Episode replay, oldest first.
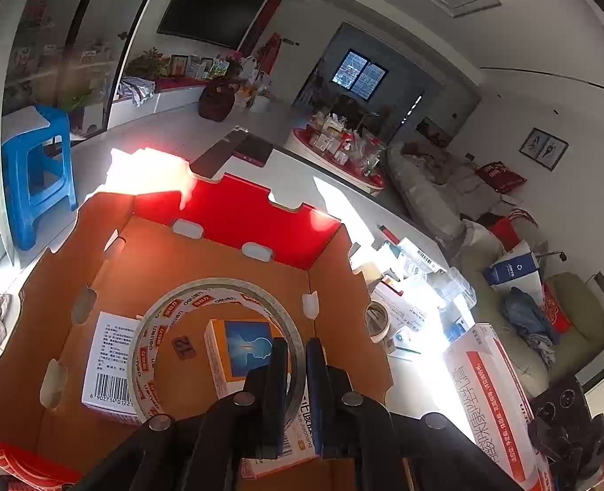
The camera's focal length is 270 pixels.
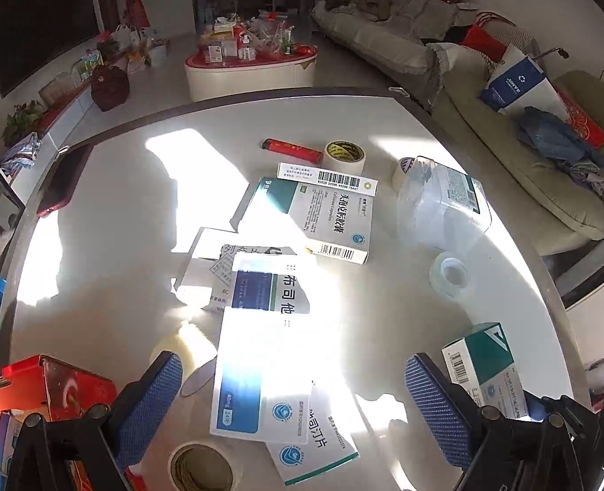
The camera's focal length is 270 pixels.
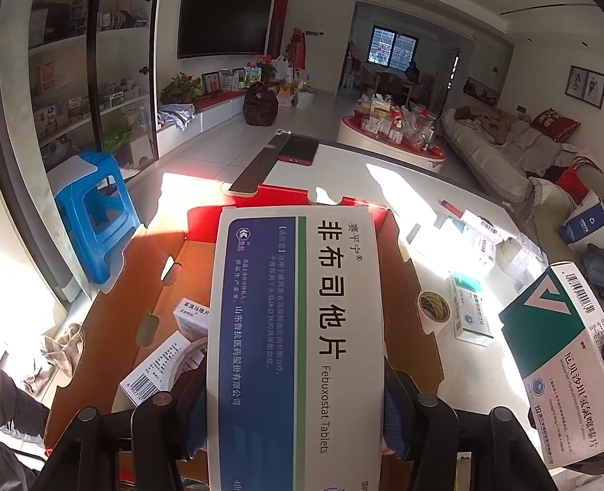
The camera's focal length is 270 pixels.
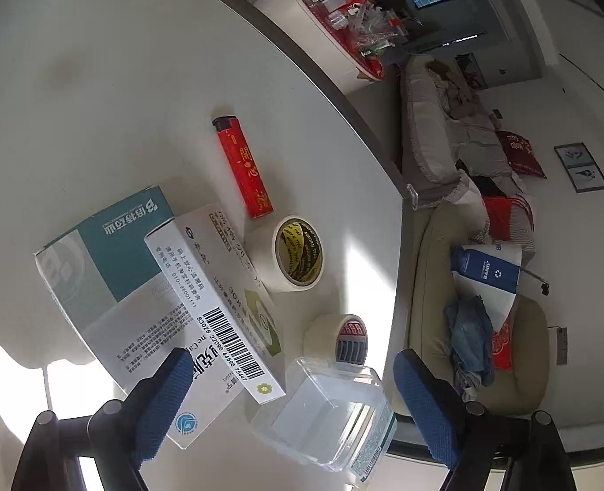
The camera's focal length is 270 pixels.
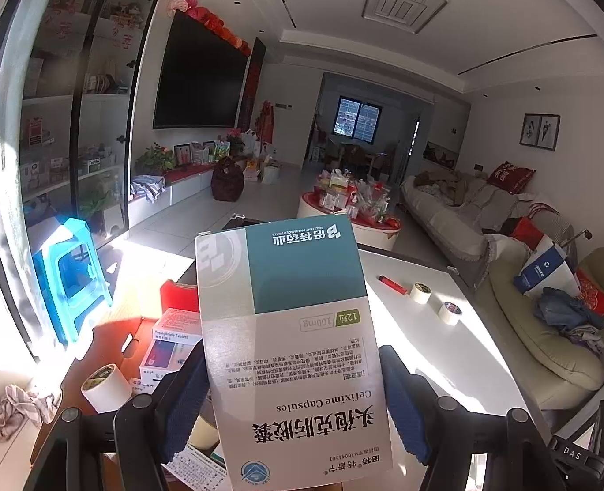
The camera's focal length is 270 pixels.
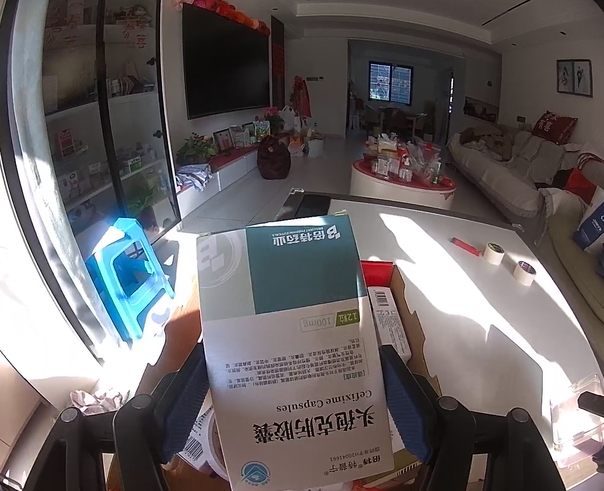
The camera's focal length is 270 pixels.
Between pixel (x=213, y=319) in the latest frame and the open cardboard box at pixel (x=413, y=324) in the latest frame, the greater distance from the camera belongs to the open cardboard box at pixel (x=413, y=324) in the latest frame.
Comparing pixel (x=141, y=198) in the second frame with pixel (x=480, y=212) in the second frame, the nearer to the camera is pixel (x=480, y=212) in the second frame.
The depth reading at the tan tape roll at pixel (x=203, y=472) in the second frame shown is 13.2 centimetres.
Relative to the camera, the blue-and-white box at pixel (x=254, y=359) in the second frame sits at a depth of 15.8 centimetres.
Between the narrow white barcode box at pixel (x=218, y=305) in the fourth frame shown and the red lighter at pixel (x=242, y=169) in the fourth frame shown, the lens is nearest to the narrow white barcode box.
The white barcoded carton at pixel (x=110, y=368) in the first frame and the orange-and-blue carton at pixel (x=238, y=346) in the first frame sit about 10.4 centimetres from each other.
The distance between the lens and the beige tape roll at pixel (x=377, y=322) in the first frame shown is 31.0 centimetres.
